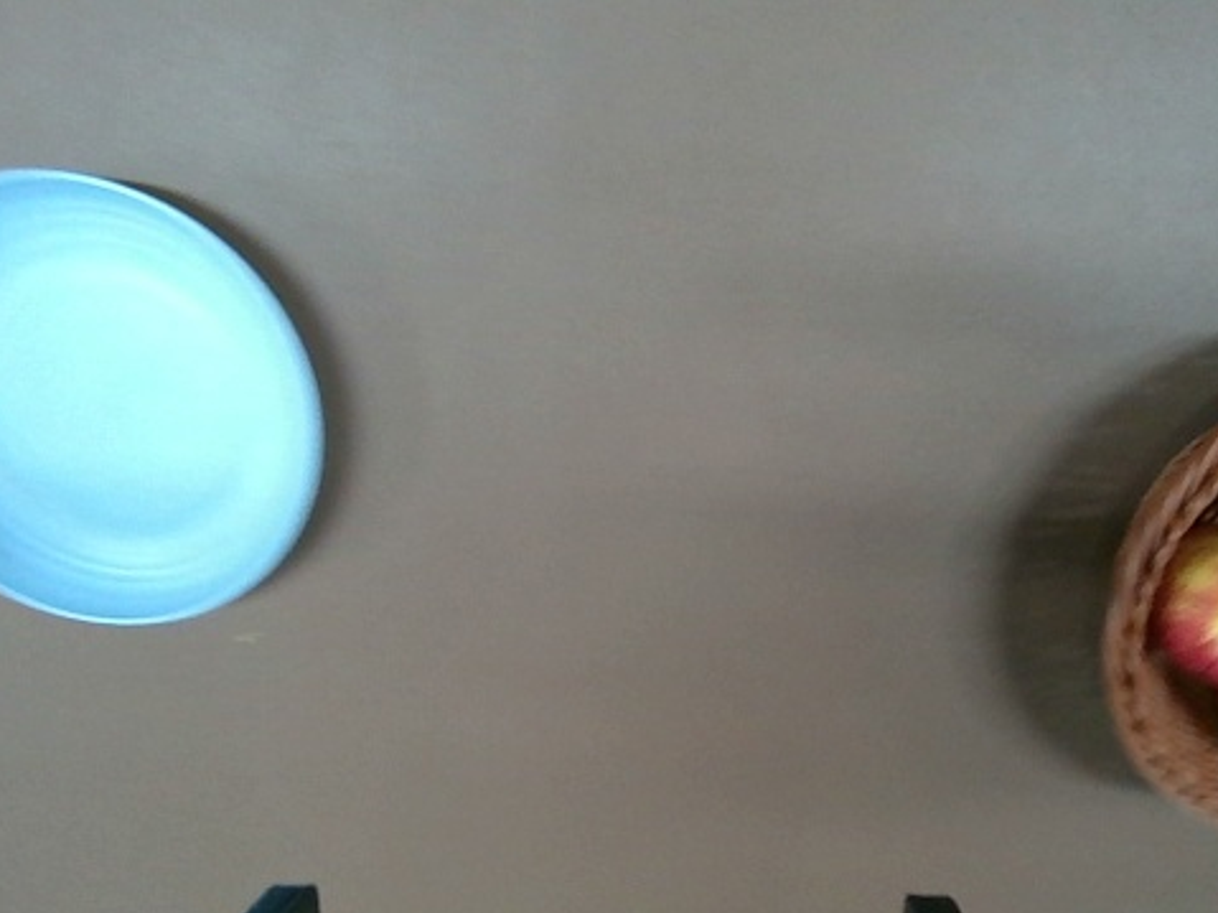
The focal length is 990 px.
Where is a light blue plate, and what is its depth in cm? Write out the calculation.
Position in the image: (87, 403)
Endpoints: (87, 176), (87, 619)
Size in pixels = 619 − 176 = 443 px
Actual size ≈ 19.7 cm
Depth = focal length × actual size / size in pixels = 990 × 19.7 / 443 = 44.0 cm
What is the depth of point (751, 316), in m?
0.444
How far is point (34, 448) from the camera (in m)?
0.449
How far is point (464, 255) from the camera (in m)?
0.431
